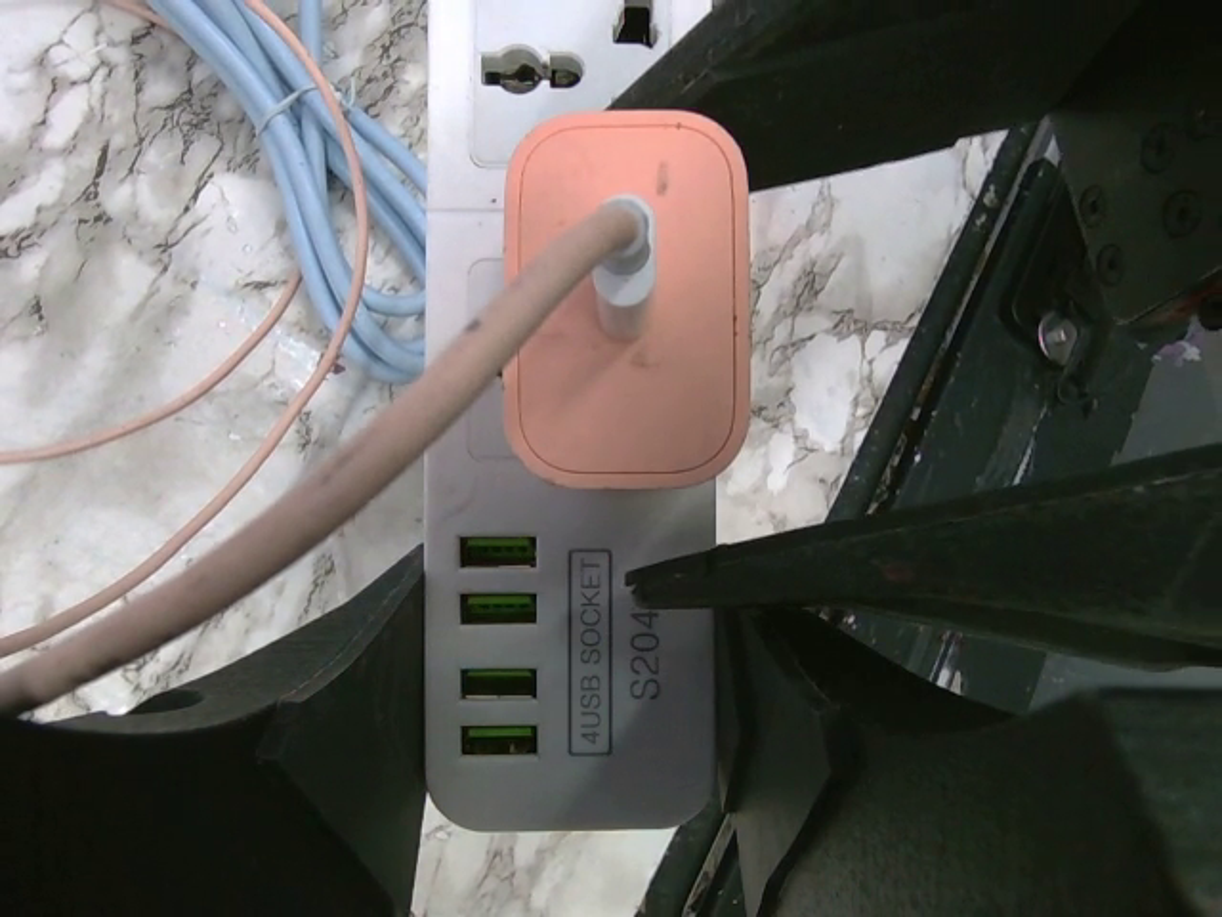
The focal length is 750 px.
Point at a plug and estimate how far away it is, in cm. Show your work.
Pixel: (631, 386)
Opposite edges: (627, 111), (627, 488)
Apparent span = 488 - 111 = 377 px
Real span ≈ 4.2 cm
Depth = focal length * real span / apparent span = 750 * 4.2 / 377 = 8.4 cm
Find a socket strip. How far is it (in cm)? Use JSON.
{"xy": [566, 696], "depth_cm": 12.3}
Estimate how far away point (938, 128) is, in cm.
11.7
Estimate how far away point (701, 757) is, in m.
0.12
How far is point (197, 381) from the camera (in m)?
0.24
